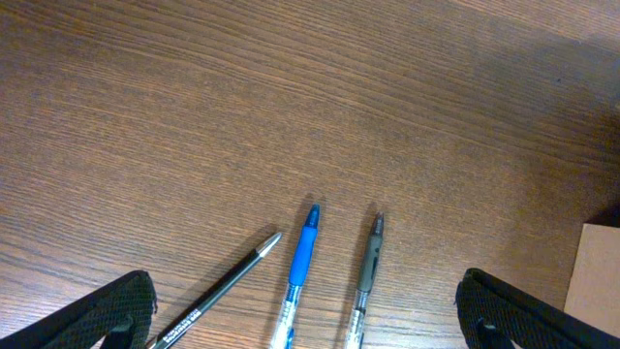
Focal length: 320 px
Prompt: Which way should the gripper drift, left or right, to bump into the black pen at (170, 334)?
Response: Left.

Prompt: To slide the black pen at (170, 334) toward the blue pen at (285, 333), which way do I push it, right or left, from the camera's view?
Response: Right.

